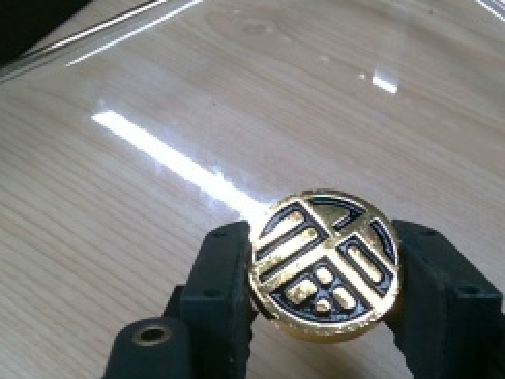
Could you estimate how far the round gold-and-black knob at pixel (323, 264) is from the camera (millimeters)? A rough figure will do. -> 86 mm
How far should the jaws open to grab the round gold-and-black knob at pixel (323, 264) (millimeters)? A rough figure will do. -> 29 mm
